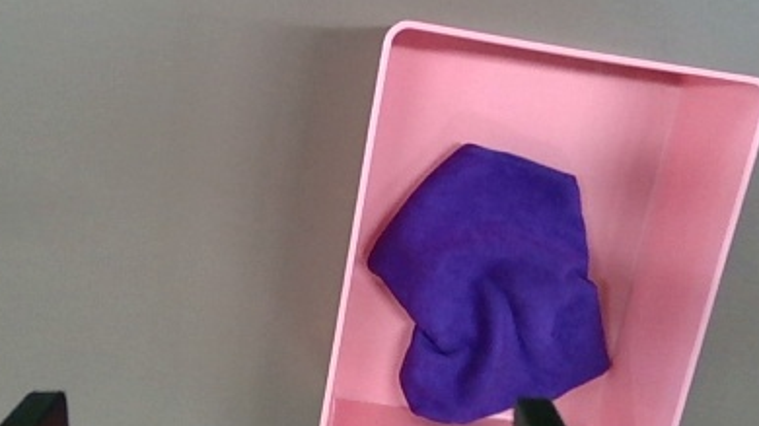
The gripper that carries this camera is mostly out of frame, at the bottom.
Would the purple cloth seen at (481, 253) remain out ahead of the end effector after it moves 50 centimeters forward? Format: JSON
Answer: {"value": false}
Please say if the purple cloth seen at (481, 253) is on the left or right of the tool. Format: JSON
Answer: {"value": "right"}
